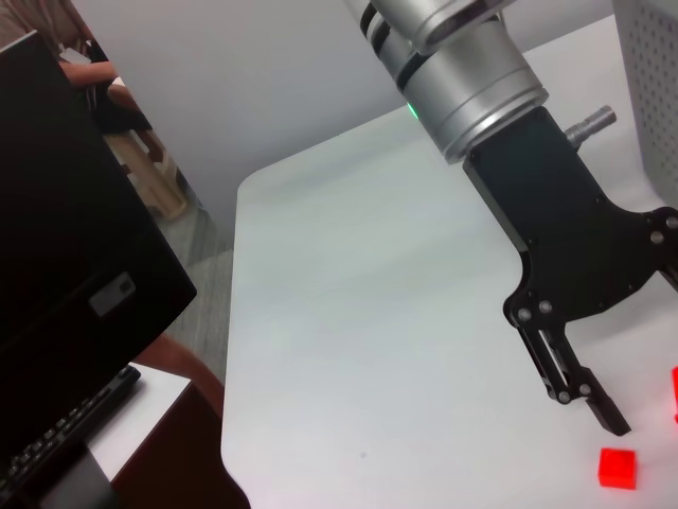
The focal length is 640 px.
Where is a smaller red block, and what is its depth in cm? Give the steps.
Position in the image: (617, 467)
Edge pixels: (616, 487), (620, 448)
Size in the image = √((620 − 616)² + (487 − 448)²) = 39 px
Actual size ≈ 1.8 cm
Distance from the camera = focal length × actual size ÷ size in the image = 640 × 1.8 ÷ 39 = 29.5 cm
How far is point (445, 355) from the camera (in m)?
0.41
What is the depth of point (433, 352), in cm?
41.1
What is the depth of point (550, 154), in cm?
29.0
